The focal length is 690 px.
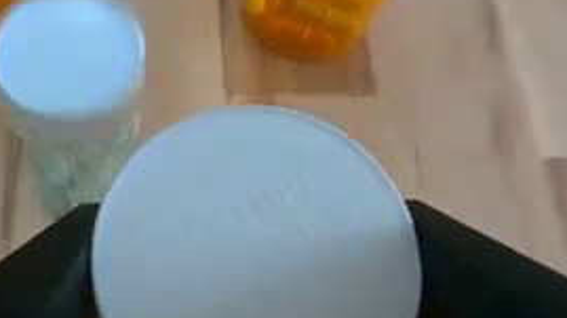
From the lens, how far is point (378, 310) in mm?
93

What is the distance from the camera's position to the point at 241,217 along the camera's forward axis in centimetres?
9.4

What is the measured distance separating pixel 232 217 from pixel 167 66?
0.104 m

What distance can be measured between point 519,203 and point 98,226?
137mm

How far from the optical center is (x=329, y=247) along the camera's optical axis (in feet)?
0.309

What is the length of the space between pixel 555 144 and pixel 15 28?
0.156 meters

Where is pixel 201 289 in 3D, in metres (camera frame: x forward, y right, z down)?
(0.090, -0.011, 0.017)

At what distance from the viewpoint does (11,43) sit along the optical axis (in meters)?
0.111

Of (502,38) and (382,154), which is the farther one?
(502,38)

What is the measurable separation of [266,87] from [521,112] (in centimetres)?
7.5

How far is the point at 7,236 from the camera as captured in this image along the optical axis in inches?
6.32

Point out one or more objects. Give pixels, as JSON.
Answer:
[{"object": "smaller clear vial", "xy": [68, 112]}]

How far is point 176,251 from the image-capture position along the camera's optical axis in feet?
0.298

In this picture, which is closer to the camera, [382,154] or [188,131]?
[188,131]

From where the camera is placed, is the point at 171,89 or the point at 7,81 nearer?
the point at 7,81

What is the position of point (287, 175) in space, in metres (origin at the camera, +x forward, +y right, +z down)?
(0.097, 0.000, 0.002)

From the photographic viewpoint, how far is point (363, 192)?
0.098 meters

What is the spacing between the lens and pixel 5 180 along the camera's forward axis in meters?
0.166
